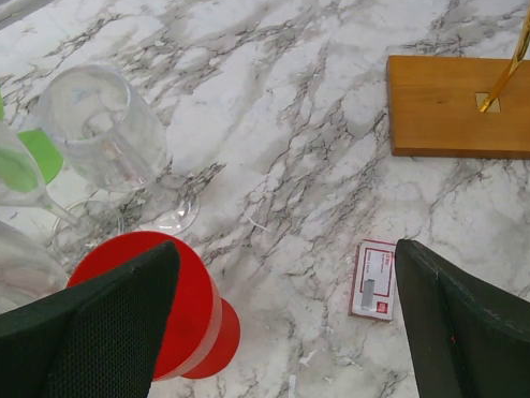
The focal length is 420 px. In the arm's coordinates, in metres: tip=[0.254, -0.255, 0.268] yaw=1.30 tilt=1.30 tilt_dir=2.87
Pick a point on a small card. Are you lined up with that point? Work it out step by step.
Small card: at (371, 299)
Spot straight below the gripper: (296, 333)
Offset right in the image ≈ 0.067 m
Offset up in the image ≈ 0.028 m
Image right, in the arm's axes = (cos(yaw), sin(yaw)) = (cos(1.30), sin(1.30)) = (0.267, 0.964)
Image up, in the arm's axes = (-sin(yaw), cos(yaw)) = (-0.964, 0.267)
Move = offset right · image right + offset up · image up = 0.067 · (0.267, 0.964) + 0.028 · (-0.964, 0.267) = (-0.009, 0.072) m
Goal = tip + move = (0.254, -0.255) + (-0.009, 0.072) = (0.245, -0.183) m
Distance to move = √((-0.009)² + 0.072²) = 0.073 m
Lined up (within 0.02 m)? 0.073 ≥ 0.02, so no
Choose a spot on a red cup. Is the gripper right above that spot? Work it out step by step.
Red cup: at (200, 347)
Spot straight below the gripper: (296, 333)
Offset right in the image ≈ -0.048 m
Offset up in the image ≈ -0.025 m
Image right, in the arm's axes = (cos(yaw), sin(yaw)) = (cos(1.30), sin(1.30)) = (0.267, 0.964)
Image up, in the arm's axes = (-sin(yaw), cos(yaw)) = (-0.964, 0.267)
Move = offset right · image right + offset up · image up = -0.048 · (0.267, 0.964) + (-0.025) · (-0.964, 0.267) = (0.011, -0.053) m
Goal = tip + move = (0.254, -0.255) + (0.011, -0.053) = (0.265, -0.308) m
Distance to move = √(0.011² + (-0.053)²) = 0.054 m
Lined up (within 0.02 m)? 0.054 ≥ 0.02, so no
